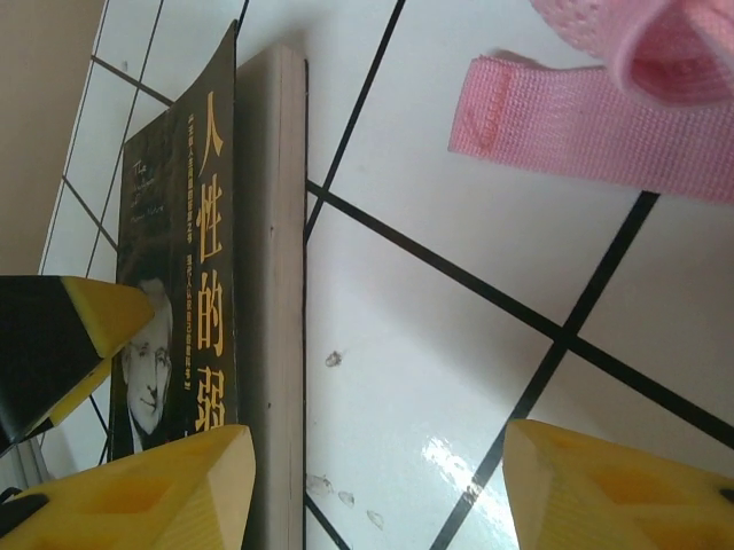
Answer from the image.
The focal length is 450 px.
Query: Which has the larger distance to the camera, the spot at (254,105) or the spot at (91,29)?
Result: The spot at (91,29).
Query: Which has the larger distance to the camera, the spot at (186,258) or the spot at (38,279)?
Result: The spot at (186,258).
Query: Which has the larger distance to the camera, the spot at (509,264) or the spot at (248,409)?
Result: The spot at (248,409).
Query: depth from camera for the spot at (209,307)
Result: ~171mm.
